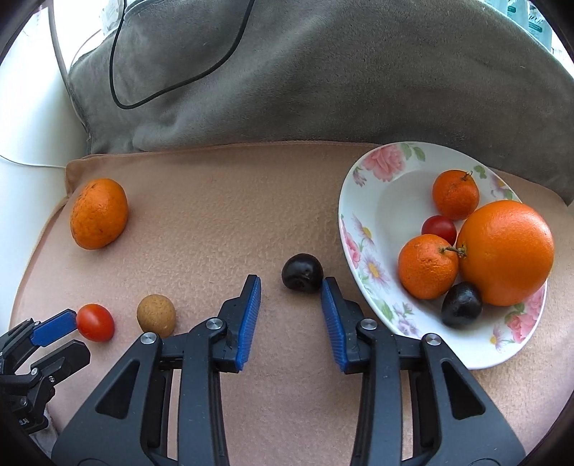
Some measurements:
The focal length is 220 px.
what's the real distance the dark plum @ x=301, y=274 to the peach cloth @ x=214, y=215 Answer: 9.2 cm
What does the dark plum @ x=301, y=274 measure across? Answer: 2.3 cm
I want the one farther from the camera, the floral plate or the cherry tomato @ x=439, y=225. Answer: the floral plate
farther from camera: the peach cloth or the dark plum @ x=301, y=274? Answer: the peach cloth
